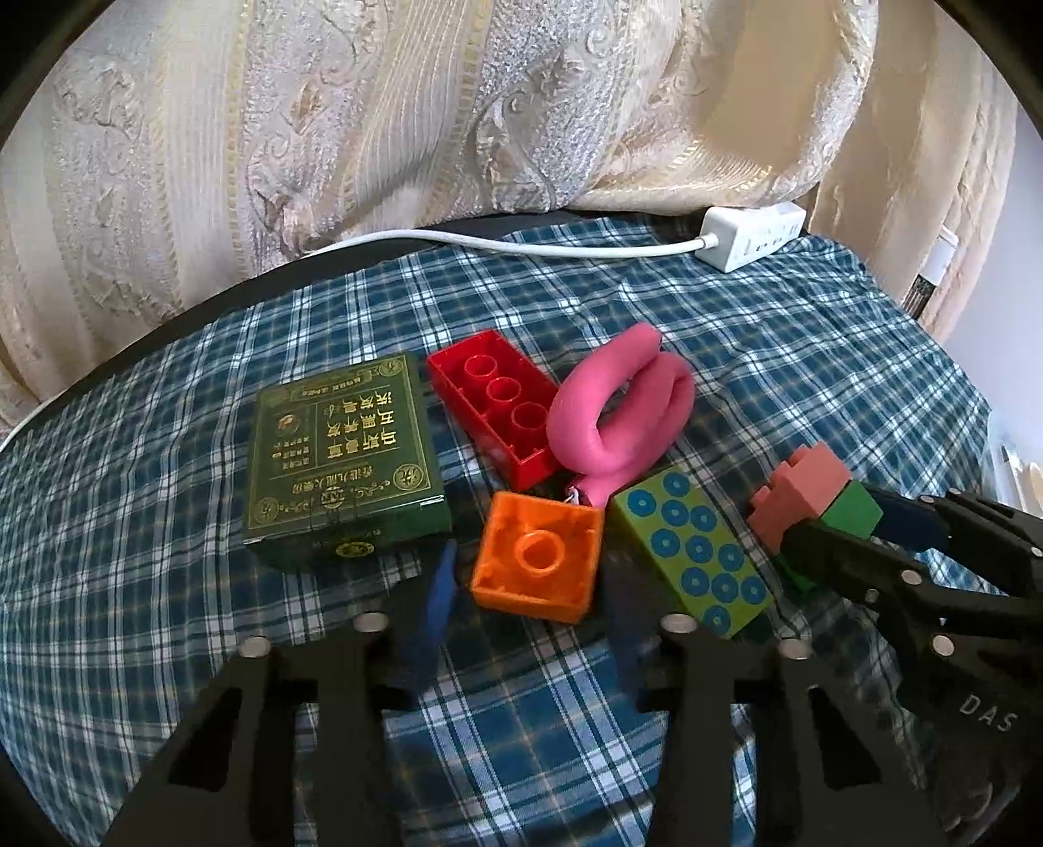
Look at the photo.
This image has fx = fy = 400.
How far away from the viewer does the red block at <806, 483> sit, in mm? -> 110 mm.
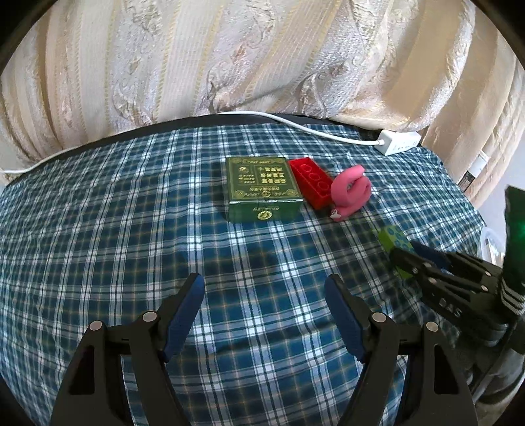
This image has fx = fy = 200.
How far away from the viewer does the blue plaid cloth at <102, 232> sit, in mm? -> 162 mm.
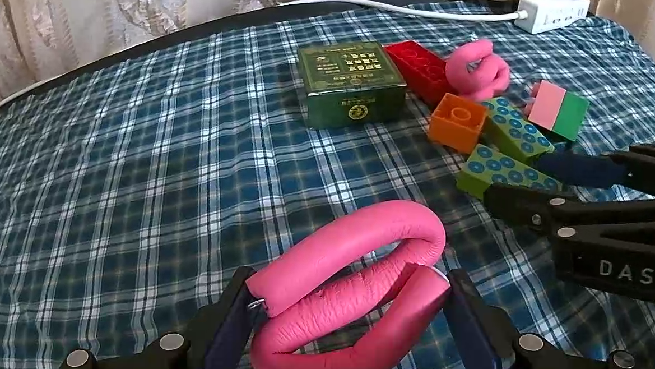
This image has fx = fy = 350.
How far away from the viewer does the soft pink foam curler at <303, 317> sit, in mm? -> 104 mm.
